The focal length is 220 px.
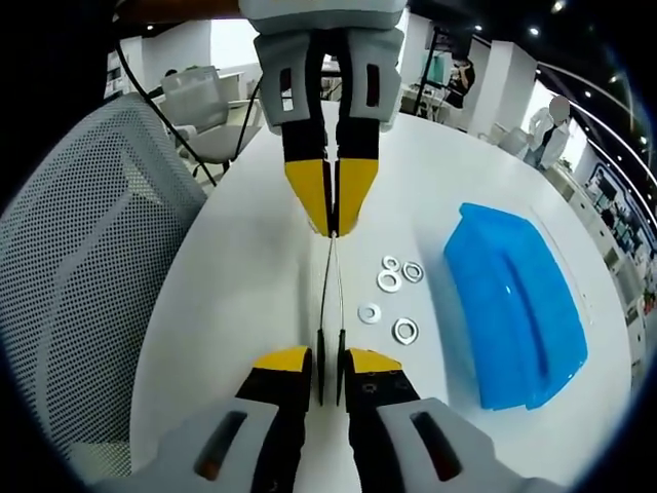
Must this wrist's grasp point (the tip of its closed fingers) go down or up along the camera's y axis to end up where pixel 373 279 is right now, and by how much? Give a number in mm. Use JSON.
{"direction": "up", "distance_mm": 40}

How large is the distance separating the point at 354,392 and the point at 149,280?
0.678 feet

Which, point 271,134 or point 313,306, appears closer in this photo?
point 313,306

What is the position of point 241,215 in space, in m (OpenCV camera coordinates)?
(-0.085, -0.035, 0.195)

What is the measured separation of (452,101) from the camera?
1.596 m

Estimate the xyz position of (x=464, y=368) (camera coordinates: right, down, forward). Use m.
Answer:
(0.097, 0.084, 0.118)

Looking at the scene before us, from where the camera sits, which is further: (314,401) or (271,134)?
(271,134)

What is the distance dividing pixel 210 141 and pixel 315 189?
131.7cm

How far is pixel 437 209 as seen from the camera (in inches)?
9.30

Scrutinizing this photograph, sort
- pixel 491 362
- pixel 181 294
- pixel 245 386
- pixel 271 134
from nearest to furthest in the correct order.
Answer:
pixel 245 386 → pixel 491 362 → pixel 181 294 → pixel 271 134

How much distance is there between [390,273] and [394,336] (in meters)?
0.051

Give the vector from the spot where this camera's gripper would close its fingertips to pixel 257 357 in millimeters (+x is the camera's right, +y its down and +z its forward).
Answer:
(-49, 3, -9)

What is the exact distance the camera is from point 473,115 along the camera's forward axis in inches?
113.49

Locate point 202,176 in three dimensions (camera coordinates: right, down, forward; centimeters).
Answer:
(-94.1, -55.6, 134.0)

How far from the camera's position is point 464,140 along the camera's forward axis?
1.730 feet

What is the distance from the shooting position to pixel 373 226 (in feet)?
0.663

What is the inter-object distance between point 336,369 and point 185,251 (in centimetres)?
15.5

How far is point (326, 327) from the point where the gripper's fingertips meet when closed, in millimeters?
17

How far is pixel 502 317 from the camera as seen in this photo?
10.2 cm

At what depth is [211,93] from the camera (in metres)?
1.026

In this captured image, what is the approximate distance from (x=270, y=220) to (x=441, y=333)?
17.3cm

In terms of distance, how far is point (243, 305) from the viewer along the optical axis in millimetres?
138

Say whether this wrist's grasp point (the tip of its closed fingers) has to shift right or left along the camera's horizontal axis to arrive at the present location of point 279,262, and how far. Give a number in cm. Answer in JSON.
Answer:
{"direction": "left", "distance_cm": 4.3}

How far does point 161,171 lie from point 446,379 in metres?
0.300

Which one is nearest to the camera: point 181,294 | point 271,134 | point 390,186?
point 181,294

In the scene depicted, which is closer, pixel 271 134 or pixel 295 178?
pixel 295 178

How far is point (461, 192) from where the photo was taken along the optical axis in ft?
0.909
